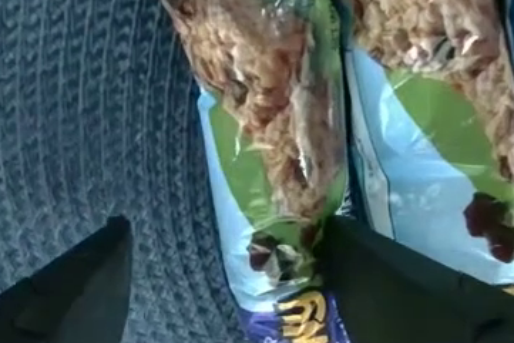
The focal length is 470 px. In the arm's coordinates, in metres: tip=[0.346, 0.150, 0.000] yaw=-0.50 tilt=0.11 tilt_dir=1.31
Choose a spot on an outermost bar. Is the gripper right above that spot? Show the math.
Outermost bar: at (276, 165)
Spot straight below the gripper: (240, 240)
Gap right in the picture ≈ 0.005 m
Gap up in the picture ≈ 0.022 m
Picture right, in the arm's axes = (cos(yaw), sin(yaw)) = (cos(-0.50), sin(-0.50)) = (0.878, -0.479)
Picture up, in the arm's axes = (-sin(yaw), cos(yaw)) = (0.479, 0.878)
Move = gap right × picture right + gap up × picture up = 0.005 × (0.878, -0.479) + 0.022 × (0.479, 0.878) = (0.015, 0.017) m
Target = tip + move = (0.346, 0.150) + (0.015, 0.017) = (0.361, 0.167) m
Distance to move = √(0.015² + 0.017²) = 0.023 m
Lined up (within 0.02 m)? 0.023 ≥ 0.02, so no
